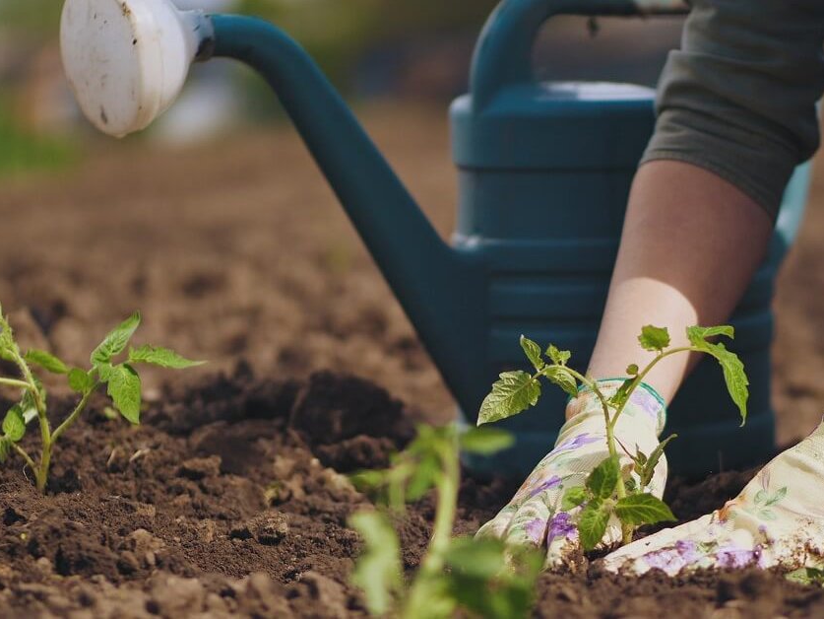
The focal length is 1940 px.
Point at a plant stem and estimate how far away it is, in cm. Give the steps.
Location: (443, 512)
Opposite edges: (432, 574), (452, 440)
Size in the image = √((452 - 432)² + (574 - 440)²) = 135 px
Real size ≈ 6.6 cm
Depth = focal length · real size / size in the image = 1940 · 6.6 / 135 = 94.8 cm
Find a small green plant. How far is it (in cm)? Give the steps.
Location: (610, 473)
Opposite edges: (563, 502), (731, 327)
Size in the image = √((731 - 563)² + (502 - 327)²) = 243 px
Real size ≈ 14.7 cm
Depth = focal length · real size / size in the image = 1940 · 14.7 / 243 = 117.4 cm
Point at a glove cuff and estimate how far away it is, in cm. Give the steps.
Location: (633, 408)
Opposite edges: (570, 398), (666, 408)
Size in the image = √((666 - 570)² + (408 - 398)²) = 97 px
Real size ≈ 6.4 cm
Depth = focal length · real size / size in the image = 1940 · 6.4 / 97 = 128.0 cm
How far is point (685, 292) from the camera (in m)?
1.374
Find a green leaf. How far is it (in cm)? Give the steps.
Location: (728, 369)
Opposite edges: (698, 327), (744, 424)
Size in the image = √((744 - 698)² + (424 - 327)²) = 107 px
Real size ≈ 6.5 cm
Depth = focal length · real size / size in the image = 1940 · 6.5 / 107 = 117.9 cm
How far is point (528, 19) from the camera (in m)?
1.535
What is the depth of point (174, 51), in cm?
129.8
